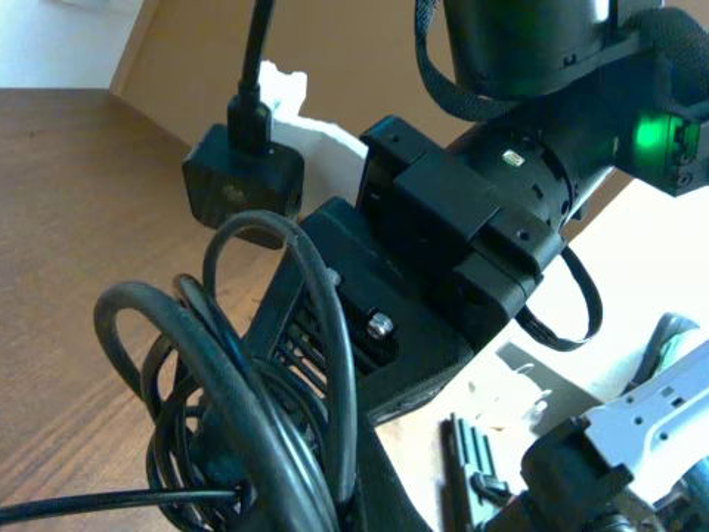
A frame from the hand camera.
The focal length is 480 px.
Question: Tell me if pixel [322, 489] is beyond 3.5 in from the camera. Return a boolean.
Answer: false

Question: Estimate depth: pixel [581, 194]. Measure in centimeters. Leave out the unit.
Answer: 19.5

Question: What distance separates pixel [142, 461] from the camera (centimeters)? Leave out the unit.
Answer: 33.1

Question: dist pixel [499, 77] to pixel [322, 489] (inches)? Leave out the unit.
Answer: 6.1

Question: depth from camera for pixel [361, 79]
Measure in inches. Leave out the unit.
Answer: 31.8

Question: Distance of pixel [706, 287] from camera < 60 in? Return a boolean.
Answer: false

